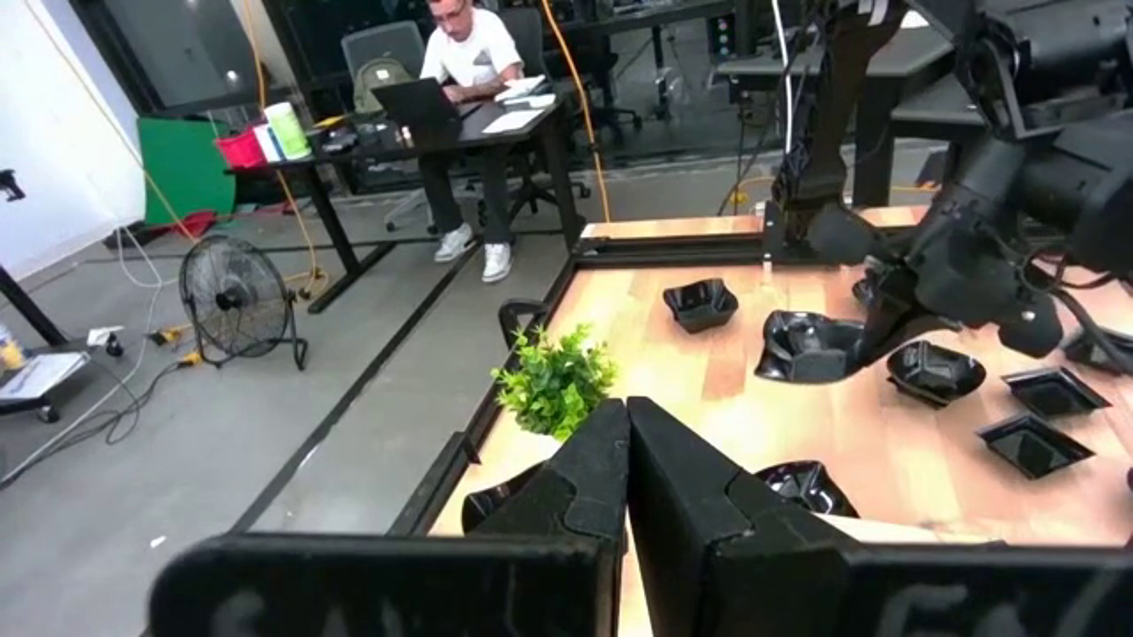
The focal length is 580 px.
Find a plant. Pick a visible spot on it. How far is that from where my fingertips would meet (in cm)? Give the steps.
Where the fingertips would meet: at (624, 424), depth: about 11.0 cm
Plant: at (560, 381), depth: about 54.8 cm
Ahead = object depth - fingertip depth = 54.8 - 11.0 = 43.8 cm
Right of the fingertips: about -2.1 cm
Down from the fingertips: about 3.5 cm
Straight-line distance = sqrt(ahead^2 + right^2 + down^2) = sqrt(43.8^2 + (-2.1)^2 + 3.5^2) = 44.0 cm
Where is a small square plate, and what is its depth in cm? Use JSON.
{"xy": [1024, 441], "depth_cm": 50.9}
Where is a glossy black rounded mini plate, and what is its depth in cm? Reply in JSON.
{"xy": [939, 374], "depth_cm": 55.4}
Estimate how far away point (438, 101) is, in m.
2.146
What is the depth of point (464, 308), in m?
2.428
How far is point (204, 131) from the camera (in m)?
3.472
